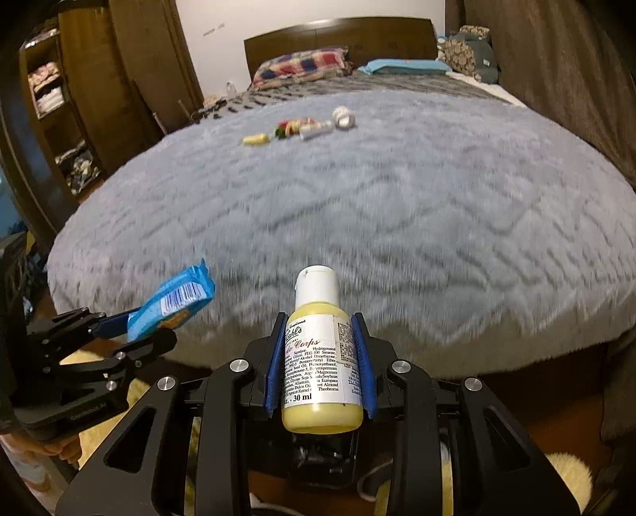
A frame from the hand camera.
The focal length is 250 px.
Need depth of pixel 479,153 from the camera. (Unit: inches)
Roughly 9.3 in.
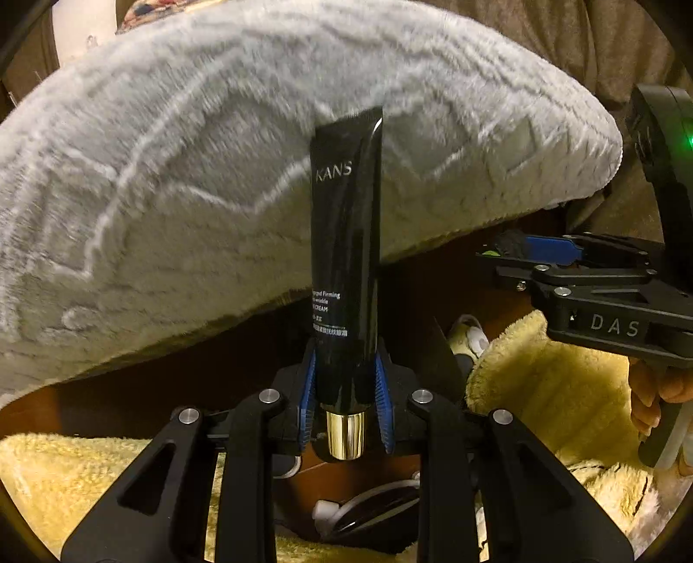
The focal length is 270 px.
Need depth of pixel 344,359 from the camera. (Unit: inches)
Roughly 3.6 in.
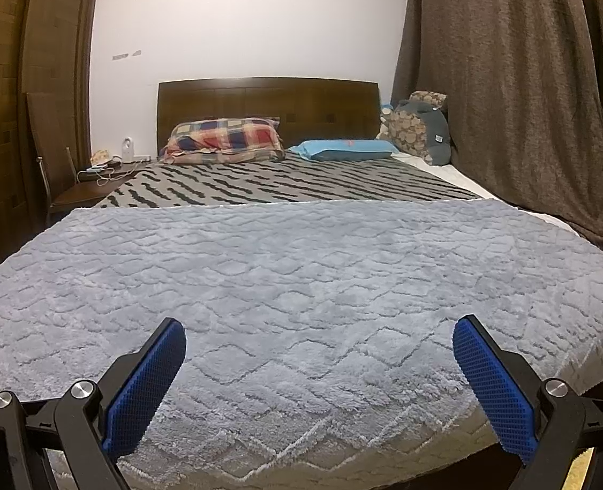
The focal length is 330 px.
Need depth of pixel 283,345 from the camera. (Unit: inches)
Roughly 15.6 in.
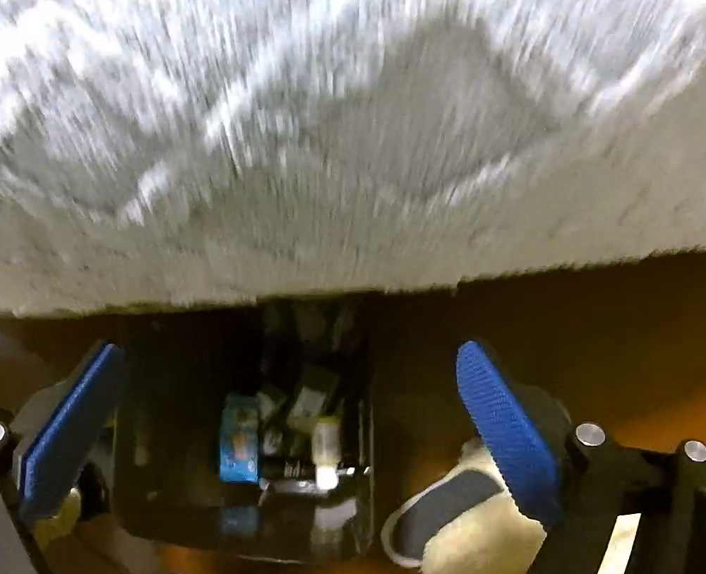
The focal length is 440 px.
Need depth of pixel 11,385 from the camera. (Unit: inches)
Roughly 20.2 in.
